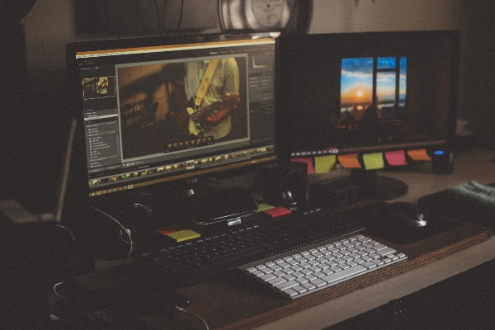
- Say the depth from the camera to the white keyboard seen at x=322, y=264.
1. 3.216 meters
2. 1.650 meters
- 2
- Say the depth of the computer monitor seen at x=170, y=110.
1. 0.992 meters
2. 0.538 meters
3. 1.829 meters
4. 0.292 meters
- 3
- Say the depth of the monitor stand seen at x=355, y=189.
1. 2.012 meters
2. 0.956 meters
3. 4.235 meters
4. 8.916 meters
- 1
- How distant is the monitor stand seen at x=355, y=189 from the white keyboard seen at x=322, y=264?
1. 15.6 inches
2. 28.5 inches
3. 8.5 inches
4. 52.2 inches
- 1
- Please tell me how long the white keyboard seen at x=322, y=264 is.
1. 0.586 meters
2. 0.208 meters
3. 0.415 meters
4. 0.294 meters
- 4
